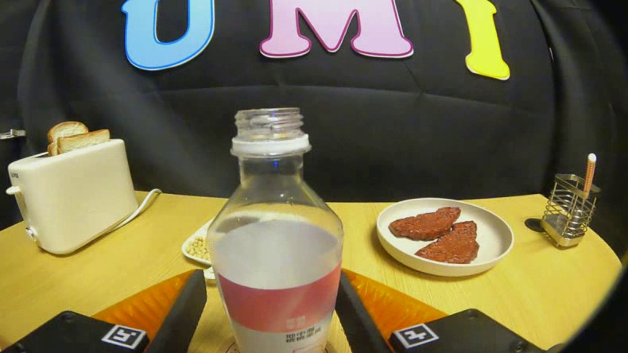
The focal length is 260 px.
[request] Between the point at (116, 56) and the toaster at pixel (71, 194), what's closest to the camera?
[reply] toaster at pixel (71, 194)
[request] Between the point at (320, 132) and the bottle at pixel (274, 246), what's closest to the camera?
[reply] bottle at pixel (274, 246)
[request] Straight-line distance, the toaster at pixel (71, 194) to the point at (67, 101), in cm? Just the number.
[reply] 64.3
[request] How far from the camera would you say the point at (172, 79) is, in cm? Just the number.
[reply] 53.2
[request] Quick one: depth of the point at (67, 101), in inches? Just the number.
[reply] 21.6
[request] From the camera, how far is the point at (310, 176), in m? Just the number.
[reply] 0.597
